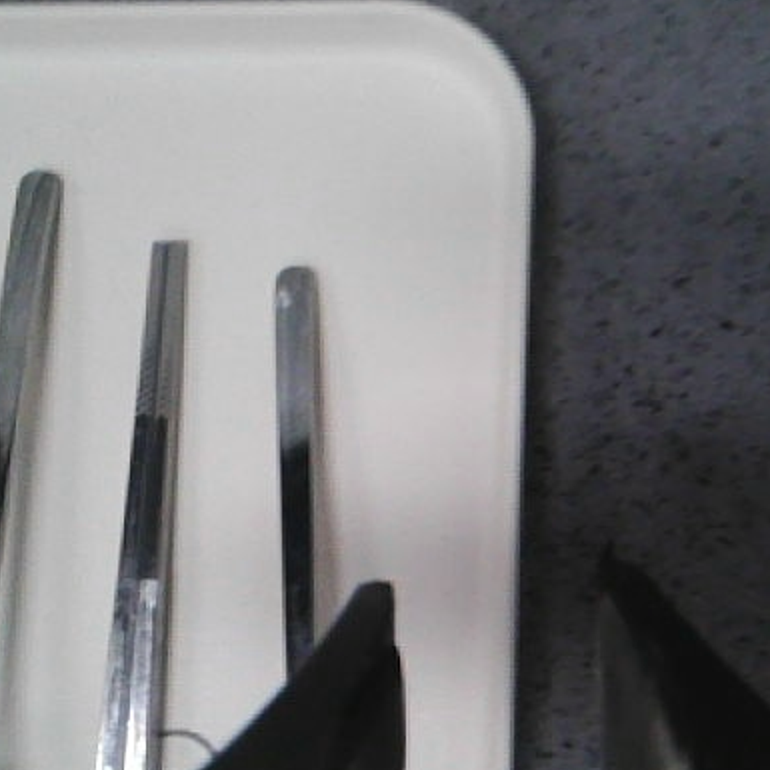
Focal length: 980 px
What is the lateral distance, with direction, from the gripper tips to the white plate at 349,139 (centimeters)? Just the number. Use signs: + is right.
-3.5
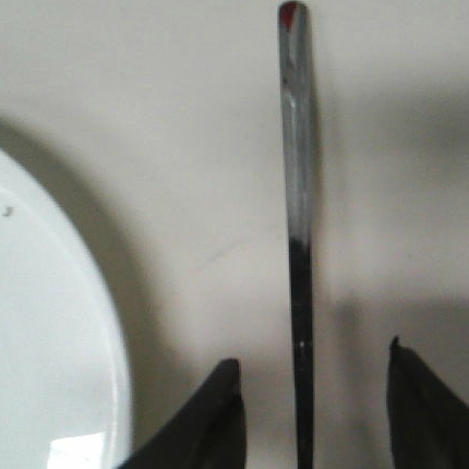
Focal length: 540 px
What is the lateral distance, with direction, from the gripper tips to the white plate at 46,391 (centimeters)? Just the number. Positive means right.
-8.0
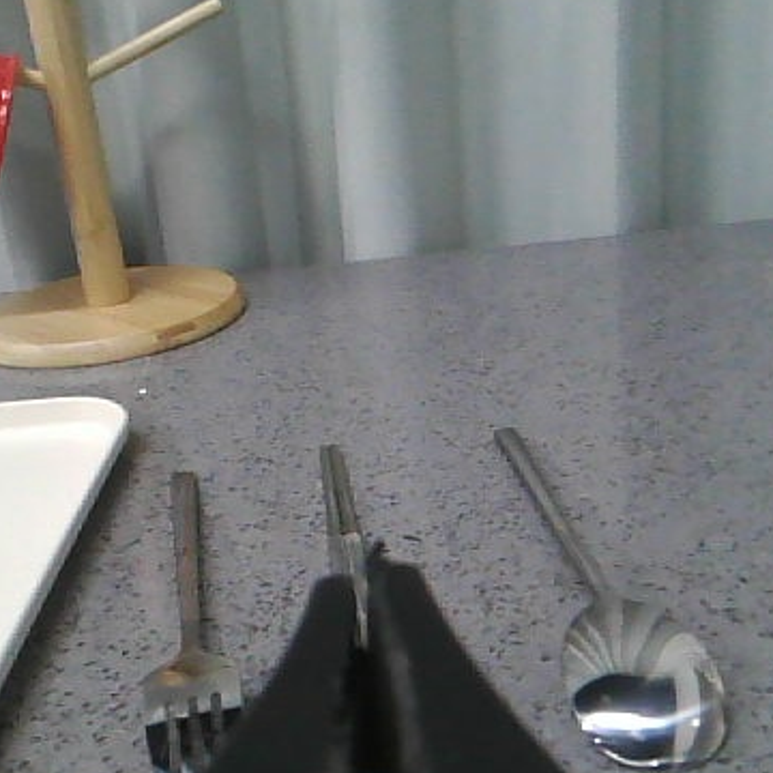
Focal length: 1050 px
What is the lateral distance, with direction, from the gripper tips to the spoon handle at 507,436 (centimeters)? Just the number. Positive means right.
+5.5
